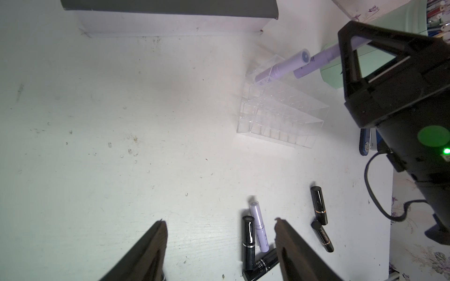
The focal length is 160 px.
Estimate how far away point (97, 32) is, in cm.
17.8
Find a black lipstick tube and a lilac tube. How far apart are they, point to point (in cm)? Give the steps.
Black lipstick tube: pixel (316, 190), depth ~ 33.7 cm
Lilac tube: pixel (322, 57), depth ~ 19.1 cm
Gap across the image ~ 21.2 cm
Depth gap = 33.7 - 19.1 = 14.6 cm
Total distance = sqrt(gap across the image**2 + depth gap**2) = sqrt(21.2**2 + 14.6**2) = 25.7 cm
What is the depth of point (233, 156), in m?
0.26
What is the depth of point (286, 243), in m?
0.08
